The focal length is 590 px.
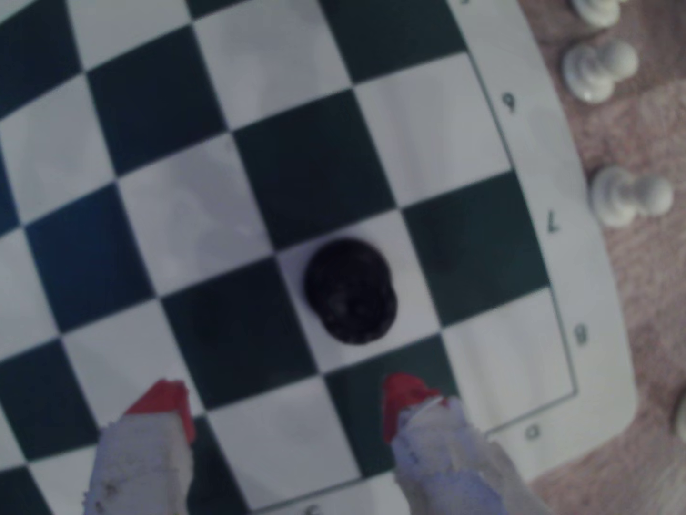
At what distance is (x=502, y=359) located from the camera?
167 millimetres

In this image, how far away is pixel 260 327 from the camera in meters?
0.164

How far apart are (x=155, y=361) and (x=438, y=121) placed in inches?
4.23

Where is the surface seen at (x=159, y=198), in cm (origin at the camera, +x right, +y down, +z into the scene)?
(-5.2, -1.7, 16.1)

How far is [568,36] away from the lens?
0.162m

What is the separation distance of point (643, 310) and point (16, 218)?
20.4 cm

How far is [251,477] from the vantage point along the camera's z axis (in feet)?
0.545

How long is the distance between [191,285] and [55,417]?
0.066 m

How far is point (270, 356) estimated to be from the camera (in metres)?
0.165

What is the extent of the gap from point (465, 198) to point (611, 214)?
0.046 meters

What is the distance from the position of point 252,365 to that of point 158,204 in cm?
5.4

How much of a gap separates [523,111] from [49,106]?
14.5 cm

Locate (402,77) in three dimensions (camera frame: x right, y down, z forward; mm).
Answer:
(17, -51, 161)

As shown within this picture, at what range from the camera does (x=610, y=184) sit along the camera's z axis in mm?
157

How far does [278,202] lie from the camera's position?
0.162 m

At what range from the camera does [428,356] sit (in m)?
0.166

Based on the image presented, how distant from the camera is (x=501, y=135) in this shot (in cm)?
16.2

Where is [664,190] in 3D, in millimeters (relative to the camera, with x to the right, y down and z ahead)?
(88, -19, 136)
